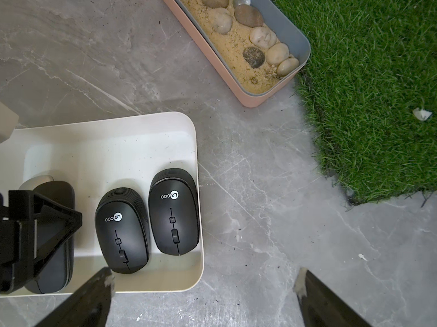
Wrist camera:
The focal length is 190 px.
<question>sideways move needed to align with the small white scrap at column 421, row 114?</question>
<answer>right 243 millimeters</answer>
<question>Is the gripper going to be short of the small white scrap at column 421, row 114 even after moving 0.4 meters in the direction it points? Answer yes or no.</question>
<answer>no</answer>
